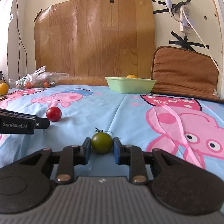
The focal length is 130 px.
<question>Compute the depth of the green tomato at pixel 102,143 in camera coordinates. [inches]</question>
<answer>5.2 in</answer>
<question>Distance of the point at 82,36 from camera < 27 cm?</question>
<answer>No</answer>
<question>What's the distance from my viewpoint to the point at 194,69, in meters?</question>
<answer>0.518 m</answer>
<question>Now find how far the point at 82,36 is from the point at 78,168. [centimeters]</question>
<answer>68.8 cm</answer>
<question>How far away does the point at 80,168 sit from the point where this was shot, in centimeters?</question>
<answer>12.5 cm</answer>
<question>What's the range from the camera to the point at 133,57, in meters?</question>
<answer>0.593 m</answer>
